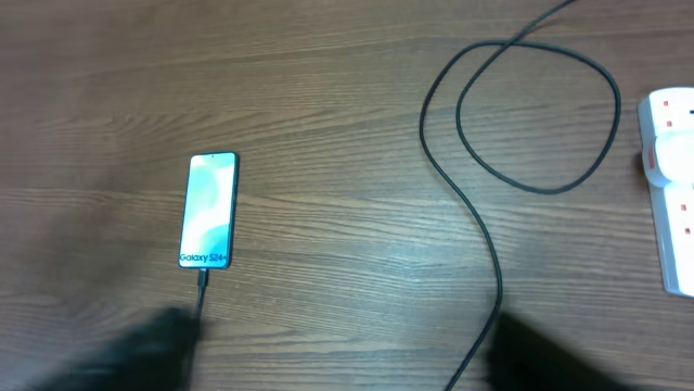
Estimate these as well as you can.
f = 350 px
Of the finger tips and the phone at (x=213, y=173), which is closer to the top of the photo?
the phone at (x=213, y=173)
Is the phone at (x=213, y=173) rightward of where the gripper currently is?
no
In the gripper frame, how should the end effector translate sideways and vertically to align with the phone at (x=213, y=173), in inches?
7.2 inches left, 4.1 inches down
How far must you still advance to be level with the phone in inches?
approx. 15.0 inches
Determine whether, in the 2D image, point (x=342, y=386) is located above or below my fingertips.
below
